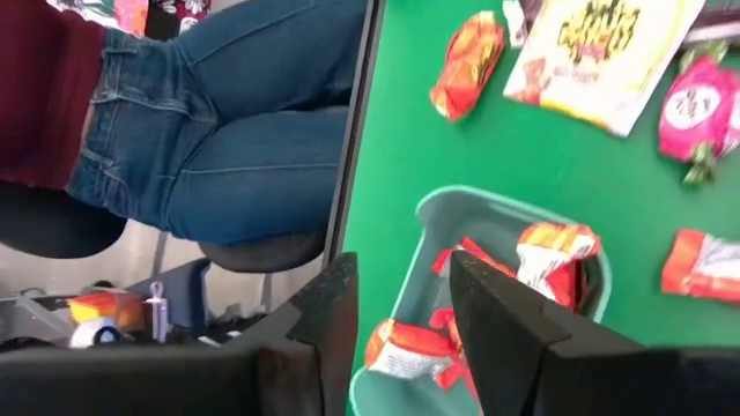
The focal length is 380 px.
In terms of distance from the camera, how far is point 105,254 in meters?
2.208

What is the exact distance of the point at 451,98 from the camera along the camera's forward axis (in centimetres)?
25.0

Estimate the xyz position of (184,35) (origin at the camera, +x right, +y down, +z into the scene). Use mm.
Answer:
(-315, -298, 644)

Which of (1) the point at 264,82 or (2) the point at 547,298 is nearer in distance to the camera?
(2) the point at 547,298

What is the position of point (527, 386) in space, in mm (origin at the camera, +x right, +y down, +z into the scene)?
(28, 31, 66)

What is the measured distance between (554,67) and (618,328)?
0.159 m

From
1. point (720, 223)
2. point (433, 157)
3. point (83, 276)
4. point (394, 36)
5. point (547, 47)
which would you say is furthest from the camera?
point (83, 276)

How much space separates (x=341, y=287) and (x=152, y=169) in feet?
2.028

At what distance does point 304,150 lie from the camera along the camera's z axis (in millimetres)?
559

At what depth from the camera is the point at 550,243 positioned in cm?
16.5

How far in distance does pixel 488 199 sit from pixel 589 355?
6.13 inches

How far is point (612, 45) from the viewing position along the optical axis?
211 mm

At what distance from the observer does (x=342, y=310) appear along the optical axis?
7.2 cm

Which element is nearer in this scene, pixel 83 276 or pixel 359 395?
pixel 359 395

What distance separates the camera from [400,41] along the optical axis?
30.9 centimetres

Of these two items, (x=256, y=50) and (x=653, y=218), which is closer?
(x=653, y=218)

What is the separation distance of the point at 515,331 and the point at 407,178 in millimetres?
227

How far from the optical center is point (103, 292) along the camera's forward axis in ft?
3.062

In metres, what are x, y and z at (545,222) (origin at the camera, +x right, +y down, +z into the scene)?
(0.090, 0.007, 0.189)

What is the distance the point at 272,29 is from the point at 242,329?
446mm

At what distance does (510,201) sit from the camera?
0.192 meters

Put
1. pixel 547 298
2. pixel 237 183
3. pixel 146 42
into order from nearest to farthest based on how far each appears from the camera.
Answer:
pixel 547 298, pixel 237 183, pixel 146 42

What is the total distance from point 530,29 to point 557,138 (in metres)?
0.073
